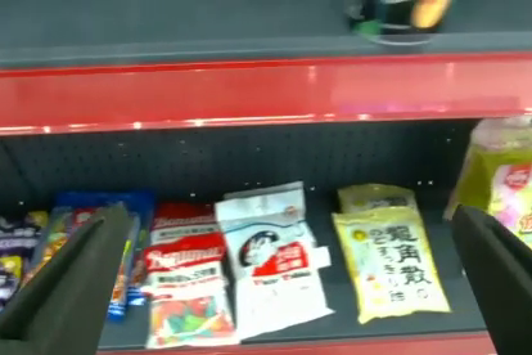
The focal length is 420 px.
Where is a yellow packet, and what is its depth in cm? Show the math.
Location: (383, 239)
Edges: (349, 273), (430, 253)
Span in the image = √((430 - 349)² + (273 - 253)²) = 83 px
Physical span ≈ 13.3 cm
Depth = focal length × physical span / span in the image = 420 × 13.3 / 83 = 67.3 cm
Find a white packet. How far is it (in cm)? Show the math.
Location: (270, 239)
Edges: (254, 196), (286, 327)
Span in the image = √((286 - 254)² + (327 - 196)²) = 135 px
Physical span ≈ 21.2 cm
Depth = focal length × physical span / span in the image = 420 × 21.2 / 135 = 66.0 cm
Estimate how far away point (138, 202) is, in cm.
72.2
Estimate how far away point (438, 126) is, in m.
0.680
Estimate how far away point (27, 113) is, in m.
0.270
